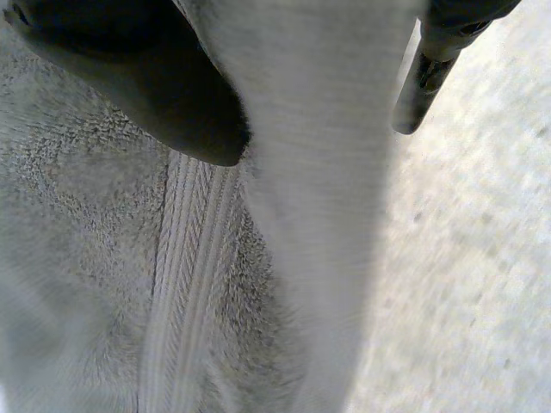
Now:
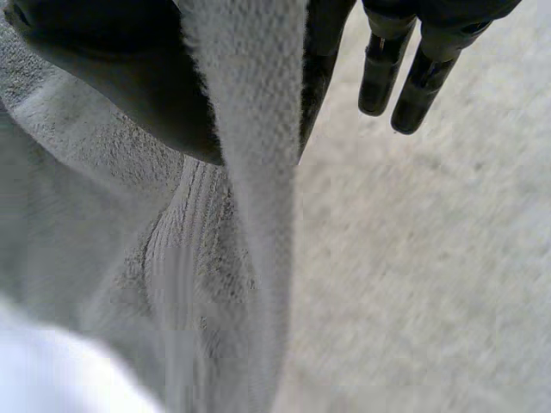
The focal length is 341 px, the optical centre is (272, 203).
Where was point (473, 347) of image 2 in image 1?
[417, 396]
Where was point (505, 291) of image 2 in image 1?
[445, 338]
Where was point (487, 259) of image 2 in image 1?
[428, 306]
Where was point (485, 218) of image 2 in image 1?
[425, 267]
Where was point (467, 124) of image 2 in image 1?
[407, 176]
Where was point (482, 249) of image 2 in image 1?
[423, 296]
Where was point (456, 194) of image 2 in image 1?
[399, 243]
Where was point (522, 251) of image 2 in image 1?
[458, 299]
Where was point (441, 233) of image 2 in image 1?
[385, 281]
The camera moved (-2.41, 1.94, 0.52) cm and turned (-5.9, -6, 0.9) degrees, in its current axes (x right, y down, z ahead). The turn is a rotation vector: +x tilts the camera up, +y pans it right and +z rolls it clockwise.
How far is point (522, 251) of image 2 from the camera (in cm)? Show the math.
Match in image 1: (458, 299)
Lens distortion: small
With the camera's turn undone = (458, 299) rotated by (5.9, 6, -0.9) degrees = (503, 264)
Disparity in x = 503 - 522 = -19 px
Pixels from centre = 503 - 272 = 231 px
Depth = (focal length × move right - pixels from centre × move ahead) / disparity = (341 × (-2.41) - 231 × 0.52) / (-19) = (-821.81 - 120.12) / (-19) = -941.93 / (-19) = 49.6 cm
